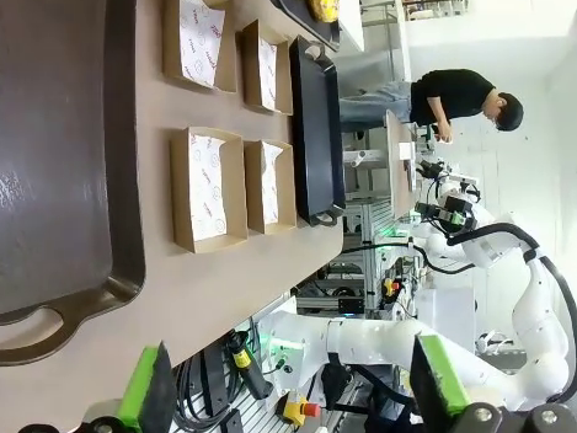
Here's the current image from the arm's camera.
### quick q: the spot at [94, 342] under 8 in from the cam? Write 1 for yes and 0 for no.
0

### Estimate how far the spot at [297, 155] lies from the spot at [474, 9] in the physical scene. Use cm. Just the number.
405.3

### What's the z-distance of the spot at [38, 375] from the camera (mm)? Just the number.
310

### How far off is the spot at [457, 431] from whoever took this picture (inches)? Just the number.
3.4

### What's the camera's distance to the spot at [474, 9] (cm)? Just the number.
388.4

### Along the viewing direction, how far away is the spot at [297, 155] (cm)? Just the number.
86.4

